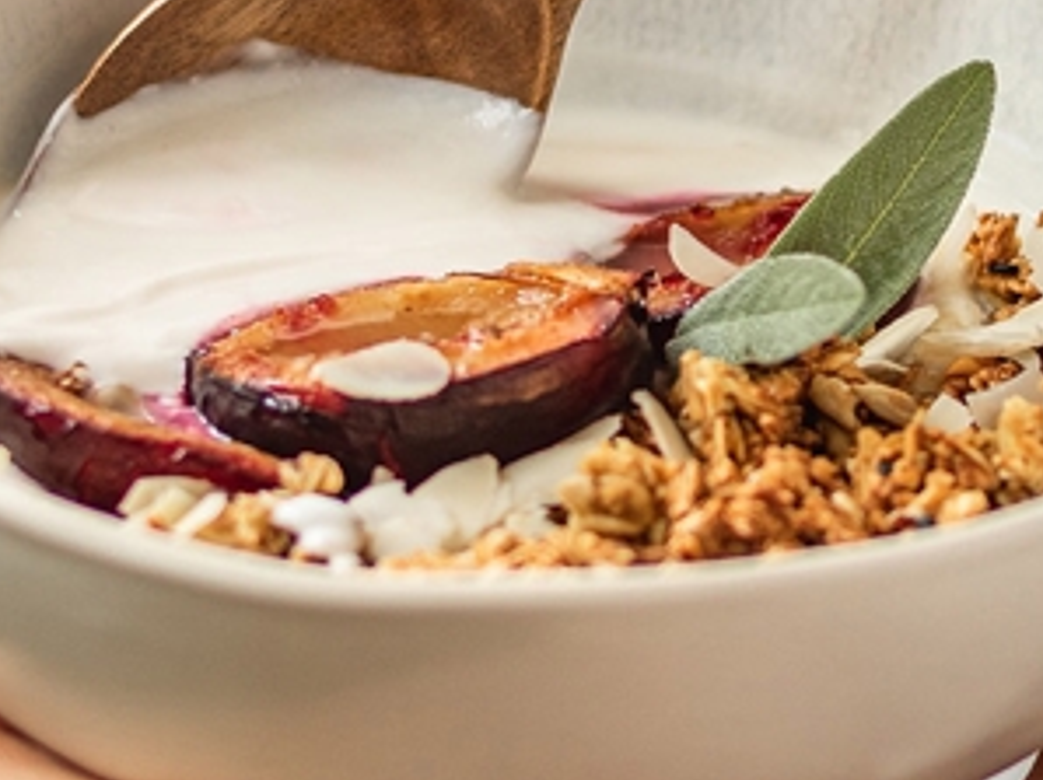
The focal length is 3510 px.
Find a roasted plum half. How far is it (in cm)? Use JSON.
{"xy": [428, 369], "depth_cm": 37.3}
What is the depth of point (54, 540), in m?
0.31
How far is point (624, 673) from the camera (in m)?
0.31
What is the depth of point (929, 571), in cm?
31.5
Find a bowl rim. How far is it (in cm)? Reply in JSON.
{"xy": [435, 589], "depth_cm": 30.5}
